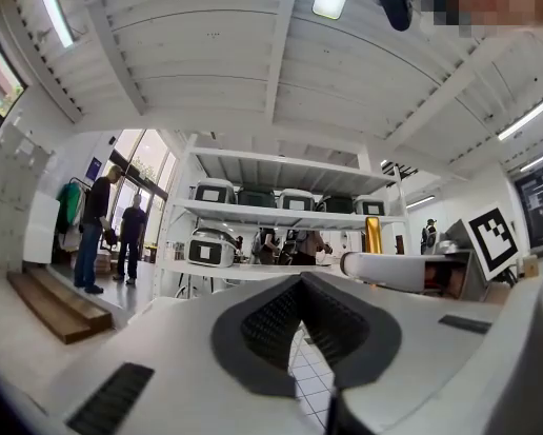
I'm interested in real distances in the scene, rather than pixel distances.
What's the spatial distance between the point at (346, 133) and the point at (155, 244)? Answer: 18.4 feet
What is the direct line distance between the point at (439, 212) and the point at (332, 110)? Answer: 15.5 feet
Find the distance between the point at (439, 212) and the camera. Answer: 10.6 feet
